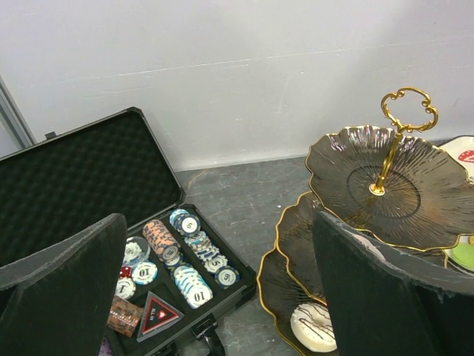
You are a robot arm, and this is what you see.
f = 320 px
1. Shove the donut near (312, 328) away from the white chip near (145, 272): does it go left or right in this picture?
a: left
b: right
b
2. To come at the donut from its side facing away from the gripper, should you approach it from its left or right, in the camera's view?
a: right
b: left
a
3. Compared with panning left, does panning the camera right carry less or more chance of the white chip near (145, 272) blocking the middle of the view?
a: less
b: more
a
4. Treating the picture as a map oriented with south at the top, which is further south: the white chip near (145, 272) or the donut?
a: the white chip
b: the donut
a
